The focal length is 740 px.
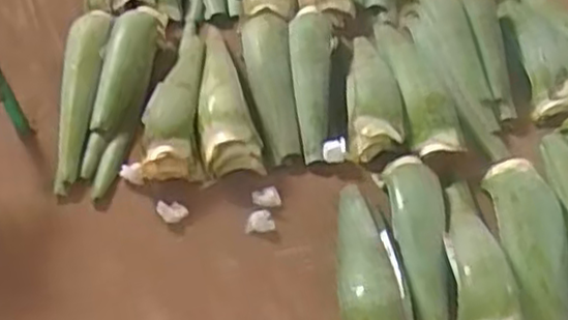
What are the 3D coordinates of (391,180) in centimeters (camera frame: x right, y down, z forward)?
(17.6, 3.4, 121.6)

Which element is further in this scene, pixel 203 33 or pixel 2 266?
pixel 203 33

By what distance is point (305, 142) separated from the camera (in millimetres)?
1312

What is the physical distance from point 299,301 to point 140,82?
1.942 feet

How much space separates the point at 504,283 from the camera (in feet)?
3.401

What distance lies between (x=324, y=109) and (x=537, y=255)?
0.447 metres

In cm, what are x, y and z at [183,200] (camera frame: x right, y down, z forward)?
(-17.1, 6.8, 126.6)

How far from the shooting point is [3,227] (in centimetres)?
123.1

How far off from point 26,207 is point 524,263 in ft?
2.646

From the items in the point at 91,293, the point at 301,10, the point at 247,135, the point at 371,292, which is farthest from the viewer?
the point at 301,10

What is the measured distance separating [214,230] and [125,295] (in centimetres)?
17.4

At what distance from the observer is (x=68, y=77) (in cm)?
144.3

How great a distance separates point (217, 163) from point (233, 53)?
38.8 cm

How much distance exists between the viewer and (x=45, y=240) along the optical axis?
3.903 feet

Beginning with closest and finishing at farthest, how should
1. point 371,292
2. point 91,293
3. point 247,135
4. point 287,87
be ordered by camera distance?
point 371,292, point 91,293, point 247,135, point 287,87

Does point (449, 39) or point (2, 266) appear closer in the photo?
point (2, 266)

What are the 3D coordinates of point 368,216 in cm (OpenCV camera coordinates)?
(13.1, 8.8, 115.4)

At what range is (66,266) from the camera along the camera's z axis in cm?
116.1

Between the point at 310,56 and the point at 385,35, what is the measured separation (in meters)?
0.259

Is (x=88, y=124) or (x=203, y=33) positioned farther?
(x=203, y=33)

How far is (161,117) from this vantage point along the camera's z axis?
129.9 cm

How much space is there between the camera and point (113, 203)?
1.239 meters

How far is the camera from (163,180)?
1274mm
